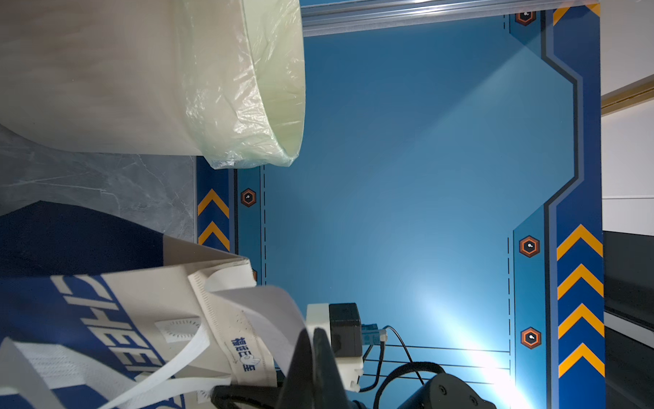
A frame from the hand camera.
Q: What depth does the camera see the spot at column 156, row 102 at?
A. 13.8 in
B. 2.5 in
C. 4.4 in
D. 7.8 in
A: D.
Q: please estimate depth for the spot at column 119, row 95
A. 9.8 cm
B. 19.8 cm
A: B.
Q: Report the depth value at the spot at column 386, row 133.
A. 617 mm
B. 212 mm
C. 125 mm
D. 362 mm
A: A.
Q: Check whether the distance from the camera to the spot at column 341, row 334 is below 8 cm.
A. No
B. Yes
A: A.
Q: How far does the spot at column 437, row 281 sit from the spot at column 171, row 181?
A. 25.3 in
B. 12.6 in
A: A.
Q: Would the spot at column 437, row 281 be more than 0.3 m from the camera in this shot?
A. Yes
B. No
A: A.
